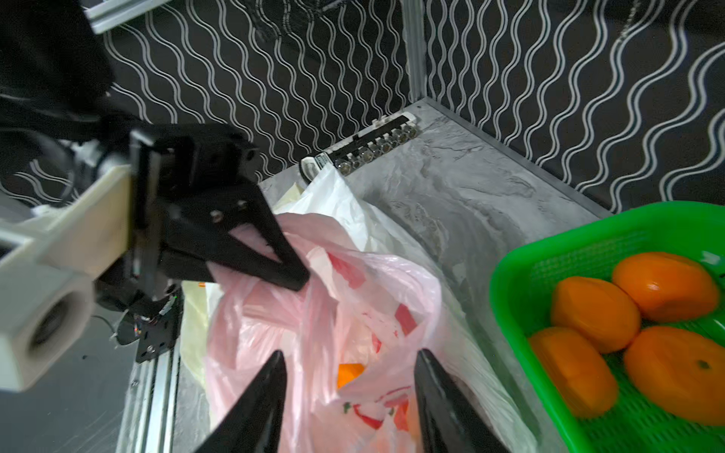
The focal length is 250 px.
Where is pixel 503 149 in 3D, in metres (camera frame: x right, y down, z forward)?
(0.319, -0.142, 0.533)

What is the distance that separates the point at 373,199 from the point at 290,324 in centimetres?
41.5

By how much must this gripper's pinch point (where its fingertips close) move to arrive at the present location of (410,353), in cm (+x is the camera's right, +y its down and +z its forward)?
(3.5, 2.4, 5.8)

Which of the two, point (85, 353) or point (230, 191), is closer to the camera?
point (230, 191)

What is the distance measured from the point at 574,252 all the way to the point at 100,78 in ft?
1.444

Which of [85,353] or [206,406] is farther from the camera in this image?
[85,353]

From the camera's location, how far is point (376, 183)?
1.865ft

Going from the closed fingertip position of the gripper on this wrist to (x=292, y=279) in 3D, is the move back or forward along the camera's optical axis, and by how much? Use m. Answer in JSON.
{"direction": "forward", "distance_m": 0.054}

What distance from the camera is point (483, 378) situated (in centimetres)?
31.0

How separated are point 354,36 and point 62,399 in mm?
916

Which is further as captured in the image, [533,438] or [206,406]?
[206,406]

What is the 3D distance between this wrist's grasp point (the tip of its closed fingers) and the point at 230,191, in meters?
0.125

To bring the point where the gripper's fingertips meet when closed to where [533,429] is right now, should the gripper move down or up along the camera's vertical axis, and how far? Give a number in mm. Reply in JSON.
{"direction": "down", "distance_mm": 158}

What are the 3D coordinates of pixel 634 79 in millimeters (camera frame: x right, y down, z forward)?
(361, -169, 322)

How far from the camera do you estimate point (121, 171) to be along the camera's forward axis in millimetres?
129

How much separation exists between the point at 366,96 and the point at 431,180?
1.166 ft

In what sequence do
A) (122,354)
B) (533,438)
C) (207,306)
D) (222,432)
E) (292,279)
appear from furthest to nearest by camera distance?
(122,354) > (207,306) > (533,438) > (292,279) > (222,432)

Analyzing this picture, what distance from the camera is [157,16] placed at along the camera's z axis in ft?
1.571

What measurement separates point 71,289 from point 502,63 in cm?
63.6

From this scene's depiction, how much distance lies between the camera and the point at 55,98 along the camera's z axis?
137 millimetres

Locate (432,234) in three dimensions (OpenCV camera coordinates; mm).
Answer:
(145, 21, 451)

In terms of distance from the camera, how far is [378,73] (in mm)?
710

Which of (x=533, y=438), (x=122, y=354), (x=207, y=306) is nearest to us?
(x=533, y=438)

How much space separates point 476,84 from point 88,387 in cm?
94.9

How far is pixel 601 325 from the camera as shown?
0.267m

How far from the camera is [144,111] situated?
559 mm

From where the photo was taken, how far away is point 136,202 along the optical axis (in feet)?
0.453
